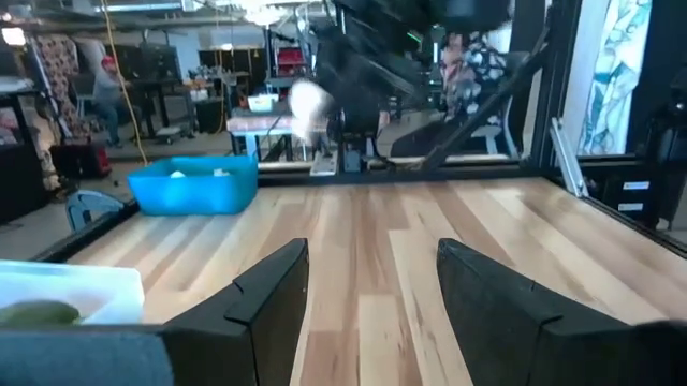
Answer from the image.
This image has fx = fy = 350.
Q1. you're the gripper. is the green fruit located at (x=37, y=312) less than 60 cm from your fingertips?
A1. Yes.

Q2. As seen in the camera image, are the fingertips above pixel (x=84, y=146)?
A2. No.

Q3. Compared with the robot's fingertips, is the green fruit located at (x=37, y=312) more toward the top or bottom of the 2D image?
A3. Bottom.

